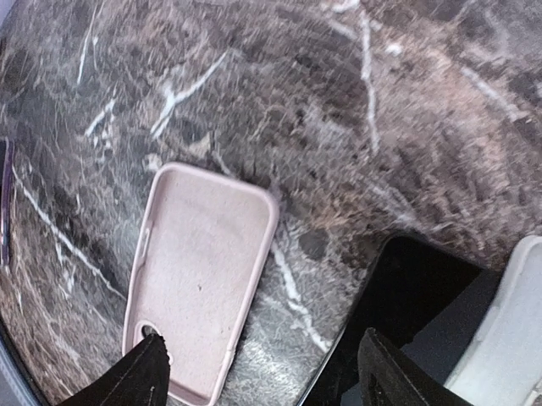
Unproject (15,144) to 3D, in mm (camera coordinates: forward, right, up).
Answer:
(237, -276, 66)

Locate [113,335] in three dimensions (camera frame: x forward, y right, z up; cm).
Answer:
(18.9, -11.6, -10.2)

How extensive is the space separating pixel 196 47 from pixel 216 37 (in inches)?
0.58

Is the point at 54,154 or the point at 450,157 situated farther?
the point at 54,154

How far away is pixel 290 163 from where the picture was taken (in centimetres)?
15.1

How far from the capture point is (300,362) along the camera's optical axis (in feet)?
0.485

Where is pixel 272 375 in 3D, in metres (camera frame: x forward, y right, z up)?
(0.152, 0.005, -0.103)

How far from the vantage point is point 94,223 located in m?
0.192

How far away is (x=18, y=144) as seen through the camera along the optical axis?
0.770ft

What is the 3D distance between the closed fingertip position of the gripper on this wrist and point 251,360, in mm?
75

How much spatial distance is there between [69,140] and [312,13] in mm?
210

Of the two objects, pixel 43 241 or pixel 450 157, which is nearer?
pixel 450 157

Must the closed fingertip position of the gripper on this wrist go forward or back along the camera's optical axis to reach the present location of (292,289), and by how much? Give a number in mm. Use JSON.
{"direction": "forward", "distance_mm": 56}

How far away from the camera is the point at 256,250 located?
15.4 centimetres

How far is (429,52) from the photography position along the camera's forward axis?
0.128 metres

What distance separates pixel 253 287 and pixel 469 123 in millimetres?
147

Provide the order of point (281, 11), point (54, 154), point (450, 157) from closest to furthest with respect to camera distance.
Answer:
point (450, 157), point (281, 11), point (54, 154)

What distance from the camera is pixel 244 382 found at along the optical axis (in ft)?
0.516

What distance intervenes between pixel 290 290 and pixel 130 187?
4.81 inches

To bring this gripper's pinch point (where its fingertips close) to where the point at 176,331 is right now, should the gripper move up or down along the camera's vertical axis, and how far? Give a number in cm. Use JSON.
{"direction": "down", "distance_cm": 2.9}

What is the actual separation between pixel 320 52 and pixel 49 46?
0.290m

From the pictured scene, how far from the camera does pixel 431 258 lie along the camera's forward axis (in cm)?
12.3

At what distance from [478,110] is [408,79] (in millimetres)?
43

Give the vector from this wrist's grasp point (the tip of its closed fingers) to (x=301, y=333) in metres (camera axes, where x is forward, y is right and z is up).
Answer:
(0.054, 0.021, -0.020)

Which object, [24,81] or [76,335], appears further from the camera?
[24,81]

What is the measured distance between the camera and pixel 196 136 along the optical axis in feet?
0.546

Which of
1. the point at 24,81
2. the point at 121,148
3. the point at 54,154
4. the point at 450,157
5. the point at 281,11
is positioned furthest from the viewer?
the point at 24,81
